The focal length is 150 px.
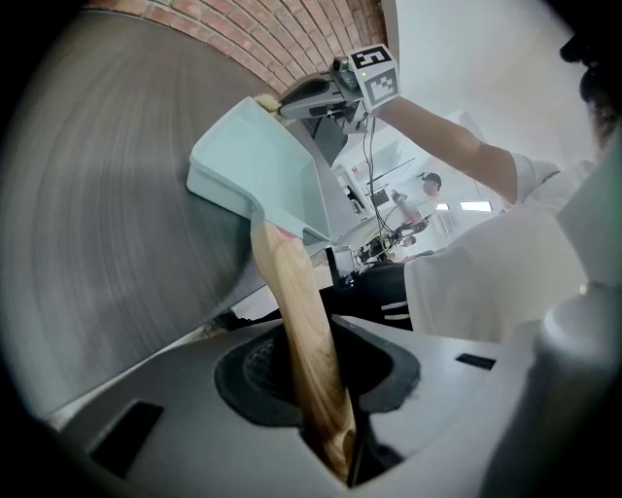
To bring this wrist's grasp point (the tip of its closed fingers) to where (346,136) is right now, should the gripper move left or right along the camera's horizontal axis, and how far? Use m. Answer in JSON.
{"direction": "right", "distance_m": 0.273}

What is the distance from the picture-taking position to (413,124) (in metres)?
0.208

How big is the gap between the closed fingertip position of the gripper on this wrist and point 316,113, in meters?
0.283

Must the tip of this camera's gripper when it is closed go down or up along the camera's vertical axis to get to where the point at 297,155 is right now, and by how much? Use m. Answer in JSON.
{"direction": "up", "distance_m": 0.221}

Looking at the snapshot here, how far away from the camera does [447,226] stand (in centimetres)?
311.1

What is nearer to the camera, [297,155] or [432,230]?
[297,155]

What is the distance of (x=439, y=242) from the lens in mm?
3056

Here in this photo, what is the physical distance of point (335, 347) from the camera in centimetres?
7.6

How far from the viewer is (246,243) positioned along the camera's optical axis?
0.127 metres

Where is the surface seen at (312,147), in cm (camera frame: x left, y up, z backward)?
(0.5, 40.0, -52.4)

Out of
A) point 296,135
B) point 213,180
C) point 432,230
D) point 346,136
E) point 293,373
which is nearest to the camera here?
point 293,373

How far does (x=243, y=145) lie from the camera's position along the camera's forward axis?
15.6cm

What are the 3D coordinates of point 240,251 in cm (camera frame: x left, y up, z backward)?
(6.3, -0.4, -11.8)

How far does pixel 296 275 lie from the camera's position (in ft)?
0.311

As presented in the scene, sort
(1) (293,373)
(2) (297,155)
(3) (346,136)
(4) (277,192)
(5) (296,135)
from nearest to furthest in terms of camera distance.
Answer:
(1) (293,373)
(4) (277,192)
(2) (297,155)
(5) (296,135)
(3) (346,136)

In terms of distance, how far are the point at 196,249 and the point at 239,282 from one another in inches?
1.60

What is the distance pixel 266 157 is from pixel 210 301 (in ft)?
0.634

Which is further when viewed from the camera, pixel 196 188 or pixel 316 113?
pixel 316 113

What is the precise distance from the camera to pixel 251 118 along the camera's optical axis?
0.178 meters

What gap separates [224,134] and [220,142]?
20mm

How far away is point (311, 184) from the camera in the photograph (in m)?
0.236

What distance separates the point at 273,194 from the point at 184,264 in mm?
130

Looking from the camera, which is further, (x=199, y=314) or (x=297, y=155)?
(x=297, y=155)

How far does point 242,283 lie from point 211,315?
3.5 cm

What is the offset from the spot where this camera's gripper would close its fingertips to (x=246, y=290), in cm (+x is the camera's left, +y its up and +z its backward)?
(6.2, 1.8, 0.0)

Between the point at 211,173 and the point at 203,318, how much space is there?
100 mm

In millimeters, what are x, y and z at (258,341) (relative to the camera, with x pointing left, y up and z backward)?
(27, -47, -63)
